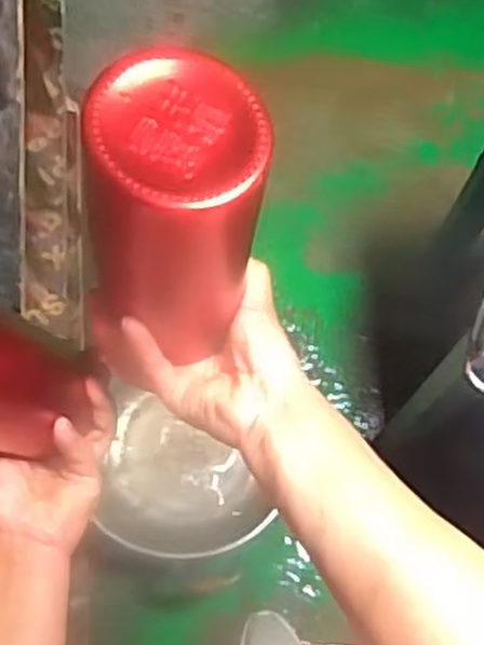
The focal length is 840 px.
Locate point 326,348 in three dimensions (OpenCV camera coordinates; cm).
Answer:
(14.4, 4.7, 142.4)

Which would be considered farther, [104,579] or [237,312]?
[104,579]

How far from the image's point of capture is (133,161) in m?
0.386

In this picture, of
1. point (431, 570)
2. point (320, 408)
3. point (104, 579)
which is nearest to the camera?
point (431, 570)

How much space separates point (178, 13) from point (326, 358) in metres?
0.682

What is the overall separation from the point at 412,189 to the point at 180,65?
1121 millimetres

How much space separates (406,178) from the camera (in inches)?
59.25

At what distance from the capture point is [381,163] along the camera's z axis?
1562 mm

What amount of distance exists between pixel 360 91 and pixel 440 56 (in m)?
0.171

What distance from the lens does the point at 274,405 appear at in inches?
18.85

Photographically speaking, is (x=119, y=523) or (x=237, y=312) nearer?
(x=237, y=312)

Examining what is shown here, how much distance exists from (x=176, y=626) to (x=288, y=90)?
1.056 metres

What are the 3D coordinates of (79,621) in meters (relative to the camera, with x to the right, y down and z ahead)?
(-0.245, 0.448, 1.228)

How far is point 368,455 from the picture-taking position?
46.5 cm

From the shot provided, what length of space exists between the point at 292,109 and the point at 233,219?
4.540 ft

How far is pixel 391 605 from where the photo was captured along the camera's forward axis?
15.91 inches

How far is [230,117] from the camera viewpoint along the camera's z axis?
400 millimetres

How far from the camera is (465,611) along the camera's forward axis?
385 mm

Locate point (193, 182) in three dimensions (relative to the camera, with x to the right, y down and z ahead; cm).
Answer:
(-2.0, -5.9, 38.9)

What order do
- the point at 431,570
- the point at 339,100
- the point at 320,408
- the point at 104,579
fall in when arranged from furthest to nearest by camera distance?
the point at 339,100 > the point at 104,579 > the point at 320,408 > the point at 431,570

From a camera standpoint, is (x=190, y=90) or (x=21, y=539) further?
(x=21, y=539)

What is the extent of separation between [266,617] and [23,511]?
0.847 m

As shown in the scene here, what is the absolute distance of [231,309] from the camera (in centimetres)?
50.4
